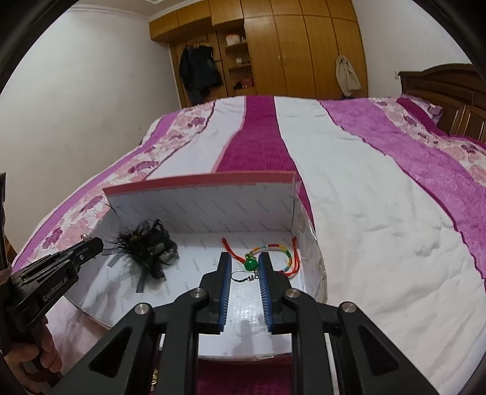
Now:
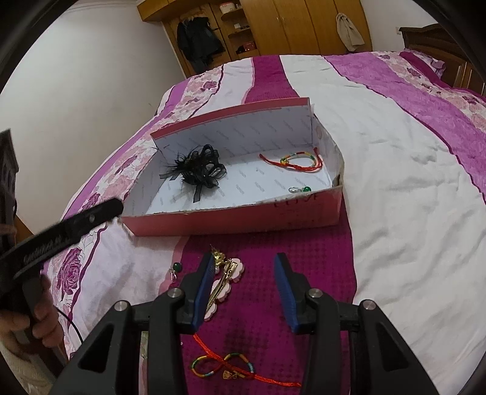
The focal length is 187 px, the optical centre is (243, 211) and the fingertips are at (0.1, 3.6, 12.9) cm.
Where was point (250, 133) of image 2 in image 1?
[213, 209]
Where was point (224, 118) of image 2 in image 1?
[181, 188]
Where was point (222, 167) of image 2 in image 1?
[175, 249]
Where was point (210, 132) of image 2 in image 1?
[165, 201]
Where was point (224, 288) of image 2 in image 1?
out of view
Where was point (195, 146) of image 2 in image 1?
[148, 216]
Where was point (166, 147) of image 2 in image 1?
[120, 207]
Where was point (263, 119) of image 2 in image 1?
[230, 195]
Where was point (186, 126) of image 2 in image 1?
[139, 189]
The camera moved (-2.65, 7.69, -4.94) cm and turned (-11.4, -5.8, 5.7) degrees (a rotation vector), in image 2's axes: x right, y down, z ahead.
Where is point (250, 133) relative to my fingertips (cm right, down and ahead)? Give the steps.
Same point in image 1: (213, 209)
Lens distortion: too large to triangulate
Estimated depth: about 27.0 cm
Right of the camera: about 1.1 cm
Down from the camera: about -11.9 cm
Offset = (right, down, depth) - fingertips = (1.1, -11.9, 27.0) - (0.1, 3.6, 12.9) = (1.0, -15.5, 14.1) cm
Between the fingers? no
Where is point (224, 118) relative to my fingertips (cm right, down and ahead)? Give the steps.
Same point in image 1: (181, 188)
Lens distortion: too large to triangulate
Estimated depth: about 25.2 cm
Right of the camera: about -2.7 cm
Down from the camera: about -13.8 cm
Offset = (right, down, depth) - fingertips = (-2.7, -13.8, 25.2) - (0.1, 3.6, 12.9) = (-2.8, -17.4, 12.3) cm
Between the fingers? no
